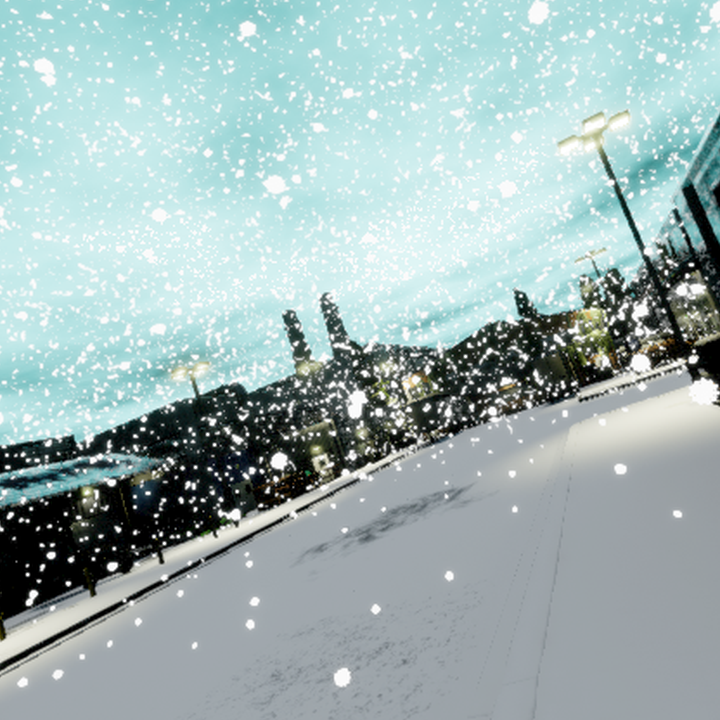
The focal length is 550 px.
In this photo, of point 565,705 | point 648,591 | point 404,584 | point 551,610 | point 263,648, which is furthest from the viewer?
point 404,584

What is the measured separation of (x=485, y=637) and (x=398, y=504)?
1394cm

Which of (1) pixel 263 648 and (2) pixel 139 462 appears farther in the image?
(2) pixel 139 462

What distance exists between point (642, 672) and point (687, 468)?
257 inches

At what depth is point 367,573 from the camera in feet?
38.4

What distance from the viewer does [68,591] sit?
1312 inches

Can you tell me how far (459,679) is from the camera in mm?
5739

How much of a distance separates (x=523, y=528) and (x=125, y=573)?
87.3 feet

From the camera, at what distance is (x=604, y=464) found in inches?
490

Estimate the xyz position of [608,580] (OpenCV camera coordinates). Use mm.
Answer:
(2812, 2479, 6066)

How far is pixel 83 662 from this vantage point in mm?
13375

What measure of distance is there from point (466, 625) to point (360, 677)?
1450 mm

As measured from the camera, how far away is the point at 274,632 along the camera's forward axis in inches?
393

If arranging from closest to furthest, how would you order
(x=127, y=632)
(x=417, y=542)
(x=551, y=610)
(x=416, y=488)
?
(x=551, y=610)
(x=417, y=542)
(x=127, y=632)
(x=416, y=488)

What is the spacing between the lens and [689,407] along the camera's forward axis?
16216mm

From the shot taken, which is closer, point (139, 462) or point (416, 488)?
point (416, 488)

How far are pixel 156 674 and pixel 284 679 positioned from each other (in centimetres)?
380

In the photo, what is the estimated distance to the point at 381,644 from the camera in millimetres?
7515

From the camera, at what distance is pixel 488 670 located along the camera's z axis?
5.51m

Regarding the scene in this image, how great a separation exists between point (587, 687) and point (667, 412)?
48.9 feet

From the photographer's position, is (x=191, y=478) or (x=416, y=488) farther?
(x=191, y=478)

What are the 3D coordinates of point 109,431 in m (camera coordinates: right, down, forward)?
(-20.41, 5.91, 47.48)

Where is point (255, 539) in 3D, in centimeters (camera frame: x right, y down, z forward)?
(-470, 826, 2610)
